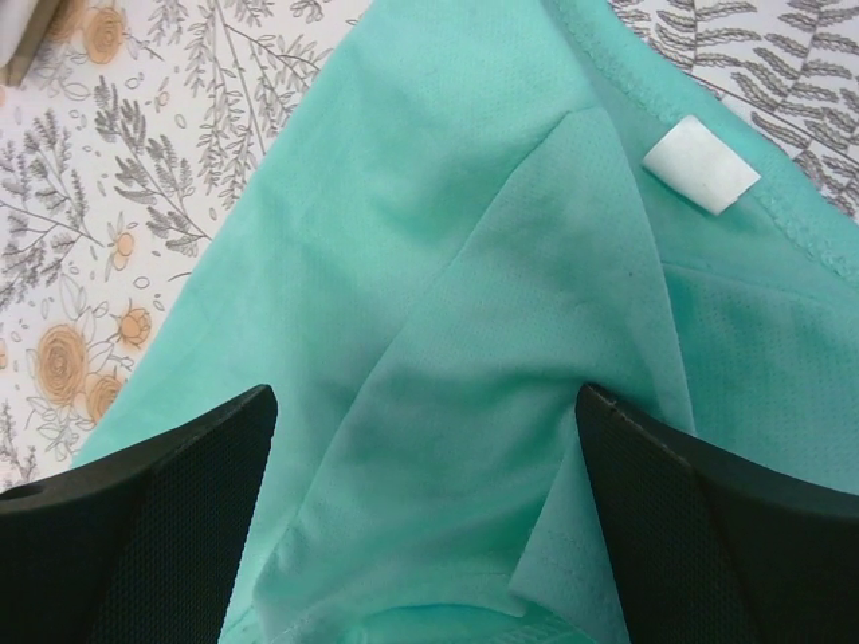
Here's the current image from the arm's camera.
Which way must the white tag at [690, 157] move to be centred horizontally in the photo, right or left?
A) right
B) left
B

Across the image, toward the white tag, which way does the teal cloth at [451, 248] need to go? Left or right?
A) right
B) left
A

